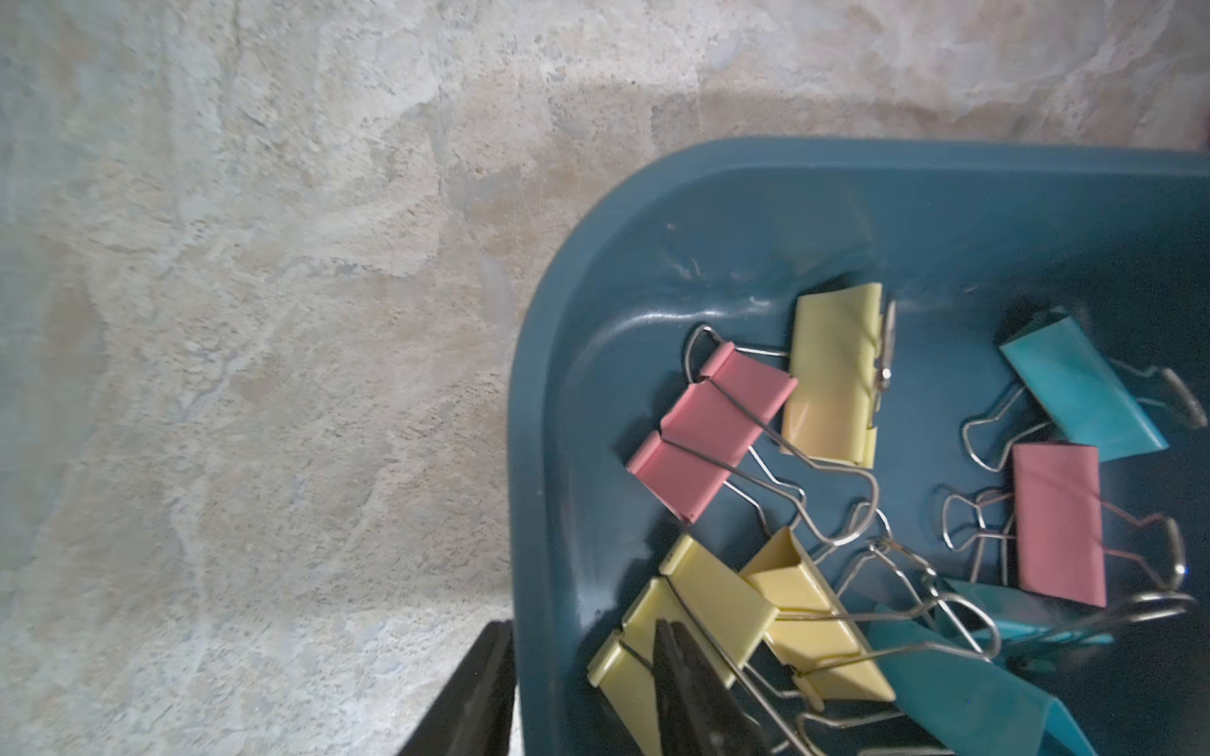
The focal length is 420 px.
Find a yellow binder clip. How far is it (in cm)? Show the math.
Pixel: (842, 344)
Opposite edges: (830, 461), (848, 289)
Apparent span = √((848 - 830)² + (461 - 289)²) = 173 px
Real span ≈ 4.9 cm
Distance = focal length · real span / apparent span = 420 · 4.9 / 173 = 11.9 cm
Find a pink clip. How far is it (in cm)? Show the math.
Pixel: (703, 423)
Opposite edges: (658, 497), (759, 361)
Apparent span = √((759 - 658)² + (497 - 361)²) = 169 px
Real span ≈ 4.9 cm
Distance = focal length · real span / apparent span = 420 · 4.9 / 169 = 12.2 cm
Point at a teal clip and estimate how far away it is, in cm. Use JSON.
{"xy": [977, 707], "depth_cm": 11.3}
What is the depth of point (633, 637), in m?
0.121
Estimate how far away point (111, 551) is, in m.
0.108
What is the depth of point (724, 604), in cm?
11.5
